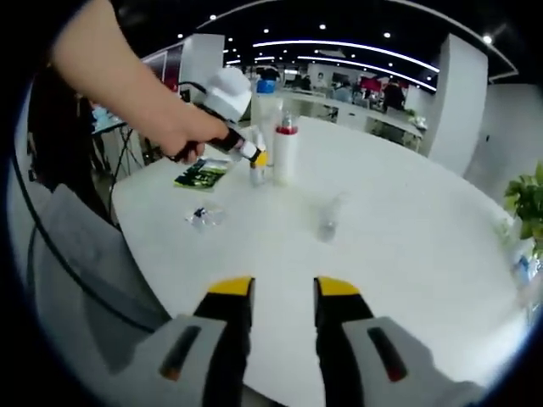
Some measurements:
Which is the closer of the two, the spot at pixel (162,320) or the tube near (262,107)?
The spot at pixel (162,320)

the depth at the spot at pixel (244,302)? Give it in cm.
7.7 centimeters

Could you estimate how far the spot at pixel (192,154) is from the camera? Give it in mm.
231 millimeters

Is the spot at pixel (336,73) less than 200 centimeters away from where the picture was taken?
No

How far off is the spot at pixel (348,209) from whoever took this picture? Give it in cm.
34.8 centimeters

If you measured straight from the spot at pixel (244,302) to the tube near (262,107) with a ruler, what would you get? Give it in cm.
35.7 centimeters

